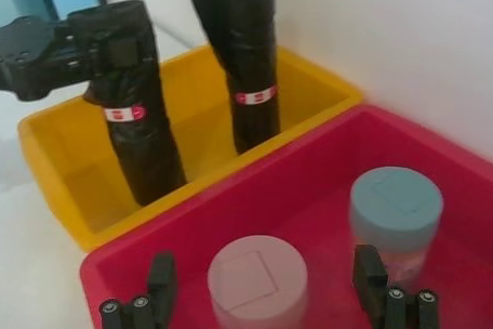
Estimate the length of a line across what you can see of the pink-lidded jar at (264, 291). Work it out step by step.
Actual size ~ 4.6 cm
Opposite edges: (210, 294), (307, 289)
Size in the image = sqrt((307 - 210)**2 + (294 - 289)**2) = 97 px
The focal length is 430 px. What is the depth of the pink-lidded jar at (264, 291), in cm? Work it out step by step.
Depth = focal length * actual size / size in the image = 430 * 4.6 / 97 = 20.4 cm
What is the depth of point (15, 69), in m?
0.24
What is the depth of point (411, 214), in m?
0.22
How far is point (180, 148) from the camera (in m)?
0.41
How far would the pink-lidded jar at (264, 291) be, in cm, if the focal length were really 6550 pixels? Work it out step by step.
Depth = focal length * actual size / size in the image = 6550 * 4.6 / 97 = 310.6 cm
